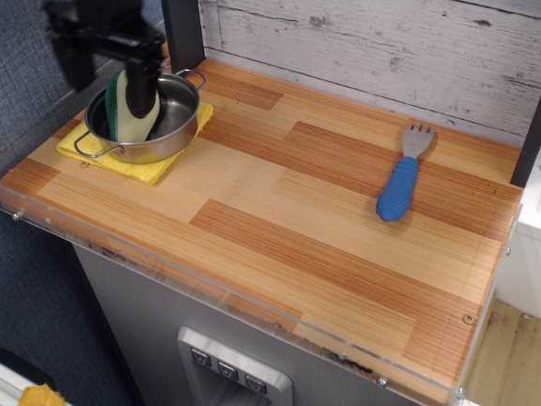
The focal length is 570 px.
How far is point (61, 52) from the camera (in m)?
0.43
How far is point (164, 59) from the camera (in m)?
0.42
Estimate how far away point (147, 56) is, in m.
0.42
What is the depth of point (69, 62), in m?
0.44
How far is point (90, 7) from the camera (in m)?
0.40
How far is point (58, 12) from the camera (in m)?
0.42
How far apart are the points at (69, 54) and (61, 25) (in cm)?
2.2
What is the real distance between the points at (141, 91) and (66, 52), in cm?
6.4
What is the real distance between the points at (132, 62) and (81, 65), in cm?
6.6
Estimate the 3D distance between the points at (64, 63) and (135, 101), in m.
0.06
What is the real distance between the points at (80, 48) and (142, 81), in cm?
5.9
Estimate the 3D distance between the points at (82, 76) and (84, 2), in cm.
7.9
